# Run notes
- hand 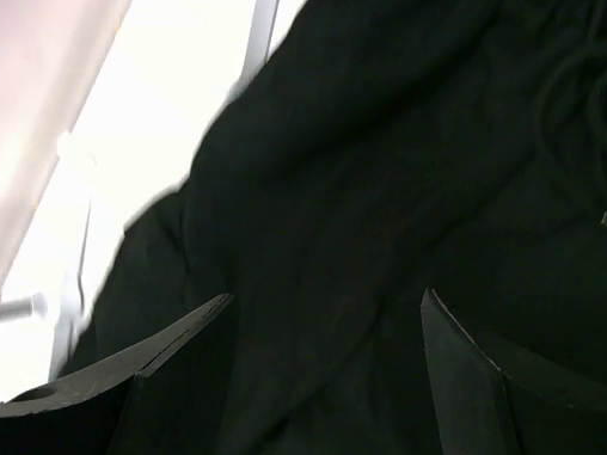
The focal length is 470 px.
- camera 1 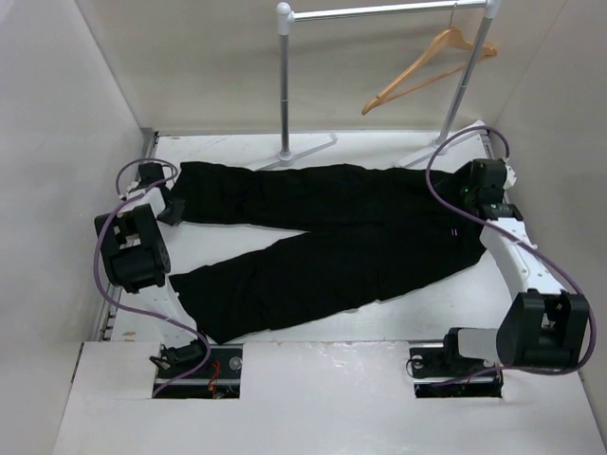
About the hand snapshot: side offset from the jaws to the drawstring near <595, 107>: Right: 12.6 cm
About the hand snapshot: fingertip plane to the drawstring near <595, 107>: 11.3 cm
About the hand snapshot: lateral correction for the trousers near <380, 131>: Right: 2.7 cm
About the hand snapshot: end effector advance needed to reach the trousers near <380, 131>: 15.5 cm
